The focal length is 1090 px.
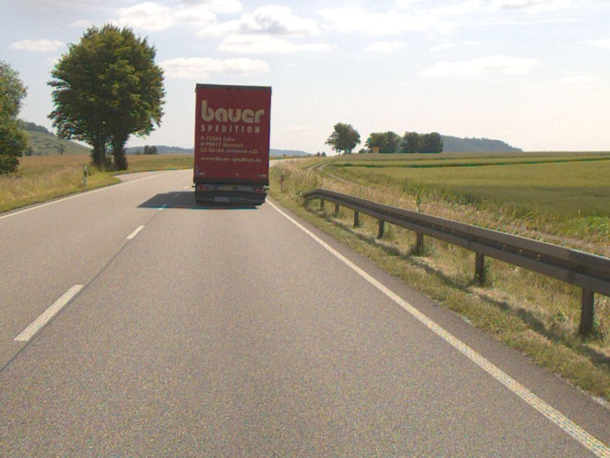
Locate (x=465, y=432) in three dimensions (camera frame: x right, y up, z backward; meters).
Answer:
(0.91, -1.11, -6.37)

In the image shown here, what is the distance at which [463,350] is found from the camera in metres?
9.09

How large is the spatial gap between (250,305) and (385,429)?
5353 mm

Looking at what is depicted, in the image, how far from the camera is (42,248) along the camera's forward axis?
18.5 metres

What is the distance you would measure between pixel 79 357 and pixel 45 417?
1973 mm

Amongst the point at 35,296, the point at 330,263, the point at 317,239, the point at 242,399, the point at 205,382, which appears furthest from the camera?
the point at 317,239

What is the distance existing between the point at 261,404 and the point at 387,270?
906cm

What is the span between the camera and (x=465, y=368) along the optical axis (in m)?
8.46

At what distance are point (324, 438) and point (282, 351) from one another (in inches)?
109

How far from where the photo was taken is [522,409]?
7123 millimetres

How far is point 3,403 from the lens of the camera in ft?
22.5

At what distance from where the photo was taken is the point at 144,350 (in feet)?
29.1

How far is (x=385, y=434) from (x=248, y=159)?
96.9ft

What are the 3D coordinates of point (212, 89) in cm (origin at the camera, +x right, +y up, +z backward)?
(-306, 435, -3548)

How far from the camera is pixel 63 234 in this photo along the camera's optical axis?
21.8 m

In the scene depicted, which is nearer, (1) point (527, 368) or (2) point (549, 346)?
(1) point (527, 368)

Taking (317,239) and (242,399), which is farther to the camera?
(317,239)

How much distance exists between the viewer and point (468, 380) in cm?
796

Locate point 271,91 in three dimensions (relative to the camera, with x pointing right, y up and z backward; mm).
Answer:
(-1121, 4312, -35627)

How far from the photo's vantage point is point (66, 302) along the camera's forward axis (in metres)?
11.6

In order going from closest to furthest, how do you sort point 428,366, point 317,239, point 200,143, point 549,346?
point 428,366
point 549,346
point 317,239
point 200,143

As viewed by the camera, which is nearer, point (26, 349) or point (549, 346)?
point (26, 349)

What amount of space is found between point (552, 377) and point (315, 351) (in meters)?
1.92
